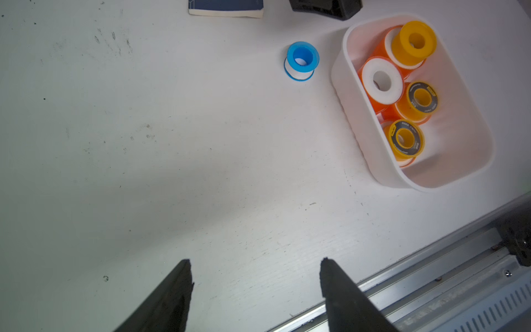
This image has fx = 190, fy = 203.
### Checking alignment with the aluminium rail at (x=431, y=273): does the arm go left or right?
Right

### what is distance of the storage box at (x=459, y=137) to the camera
11.3 inches

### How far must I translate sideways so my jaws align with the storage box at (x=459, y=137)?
Right: 12.0 inches

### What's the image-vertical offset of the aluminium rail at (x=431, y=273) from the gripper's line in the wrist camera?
Down: 6.8 inches

